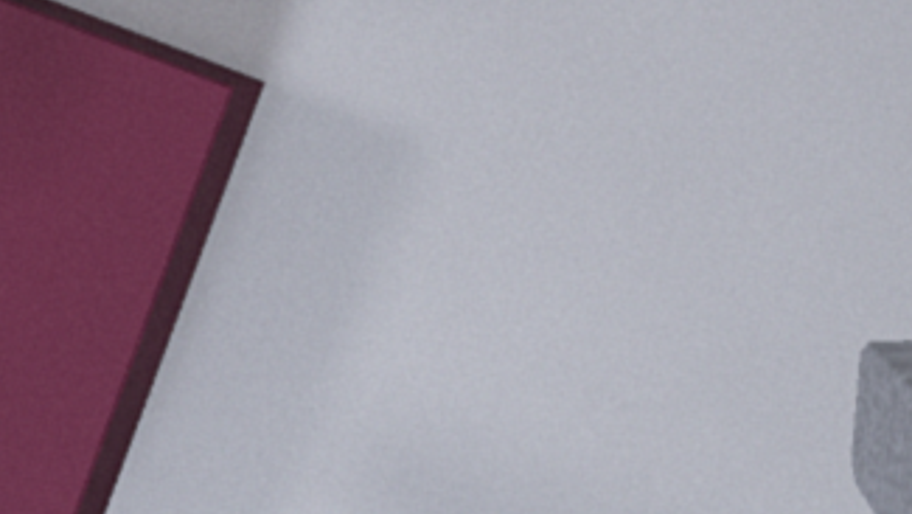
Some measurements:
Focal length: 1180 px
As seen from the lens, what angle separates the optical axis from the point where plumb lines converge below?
10 degrees
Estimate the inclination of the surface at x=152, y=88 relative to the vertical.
90 degrees
